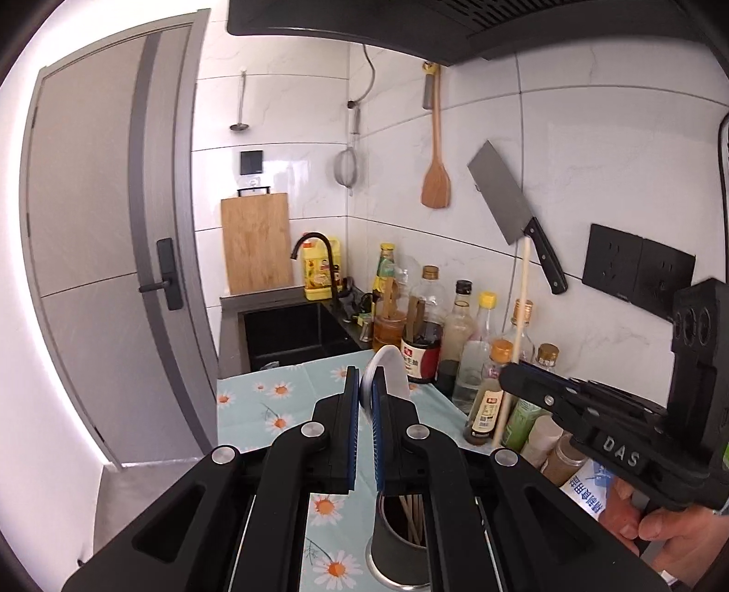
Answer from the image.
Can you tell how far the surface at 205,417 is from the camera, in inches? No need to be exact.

Depth: 45 in.

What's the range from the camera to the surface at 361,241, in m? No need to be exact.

1.04 m, roughly.

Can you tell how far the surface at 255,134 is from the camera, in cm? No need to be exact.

The camera is 87 cm from the surface at 255,134.

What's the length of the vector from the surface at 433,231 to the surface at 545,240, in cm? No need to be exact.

They're about 31 cm apart.

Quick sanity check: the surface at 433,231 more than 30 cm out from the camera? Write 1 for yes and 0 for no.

1

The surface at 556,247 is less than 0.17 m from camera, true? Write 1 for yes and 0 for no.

0

